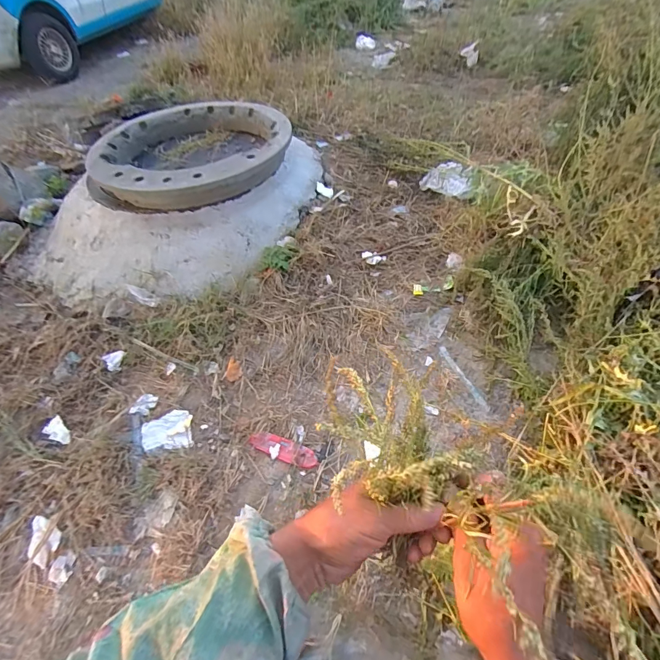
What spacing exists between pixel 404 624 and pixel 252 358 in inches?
28.30

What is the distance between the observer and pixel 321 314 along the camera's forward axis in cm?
119.0

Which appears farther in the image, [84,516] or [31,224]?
[31,224]

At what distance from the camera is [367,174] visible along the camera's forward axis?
1.624 m

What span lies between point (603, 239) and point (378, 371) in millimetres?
714

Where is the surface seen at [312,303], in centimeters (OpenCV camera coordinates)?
(-5.5, -8.4, 120.3)

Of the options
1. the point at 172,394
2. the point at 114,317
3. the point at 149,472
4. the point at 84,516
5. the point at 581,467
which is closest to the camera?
the point at 581,467

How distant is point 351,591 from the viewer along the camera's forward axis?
0.767m

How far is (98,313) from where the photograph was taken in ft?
3.978

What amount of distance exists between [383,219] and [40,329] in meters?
1.191

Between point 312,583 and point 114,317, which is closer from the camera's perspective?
point 312,583

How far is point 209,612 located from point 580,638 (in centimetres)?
74.5

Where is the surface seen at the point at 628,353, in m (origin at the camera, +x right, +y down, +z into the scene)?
(0.660, 0.051, 0.846)

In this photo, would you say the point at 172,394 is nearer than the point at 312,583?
No

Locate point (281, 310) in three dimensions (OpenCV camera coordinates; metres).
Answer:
(-0.150, -0.060, 1.184)

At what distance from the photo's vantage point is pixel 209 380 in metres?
1.094

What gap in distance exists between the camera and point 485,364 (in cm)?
108.2

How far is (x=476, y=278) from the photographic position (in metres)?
1.204

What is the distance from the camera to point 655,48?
4.188 ft

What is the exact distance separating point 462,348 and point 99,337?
109.6 cm

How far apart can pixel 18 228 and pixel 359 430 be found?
1431mm

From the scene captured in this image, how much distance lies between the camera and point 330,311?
1198 millimetres

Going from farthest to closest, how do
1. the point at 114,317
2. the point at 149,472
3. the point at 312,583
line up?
the point at 114,317
the point at 149,472
the point at 312,583
